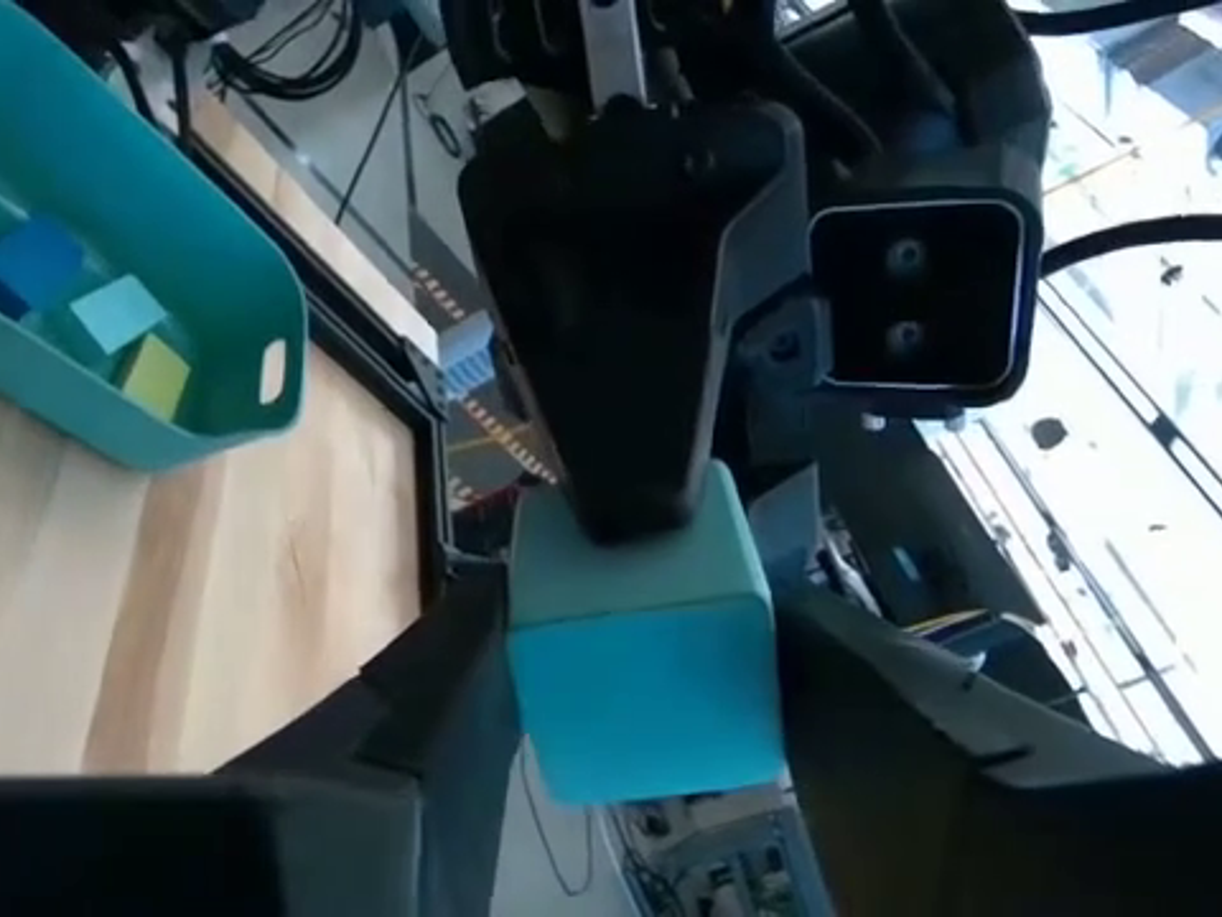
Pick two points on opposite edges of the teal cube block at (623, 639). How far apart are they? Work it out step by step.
True size ≈ 3.0 cm
Edge pixels: (510, 654), (773, 620)
Size in the image = √((773 - 510)² + (654 - 620)²) = 265 px
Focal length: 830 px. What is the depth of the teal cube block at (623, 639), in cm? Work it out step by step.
Distance from the camera = focal length × true size / size in the image = 830 × 3.0 / 265 = 9.4 cm
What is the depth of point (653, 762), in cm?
9.8
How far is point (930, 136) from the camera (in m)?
0.206
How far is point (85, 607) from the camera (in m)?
0.349
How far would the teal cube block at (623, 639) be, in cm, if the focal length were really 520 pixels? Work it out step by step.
Distance from the camera = focal length × true size / size in the image = 520 × 3.0 / 265 = 5.9 cm
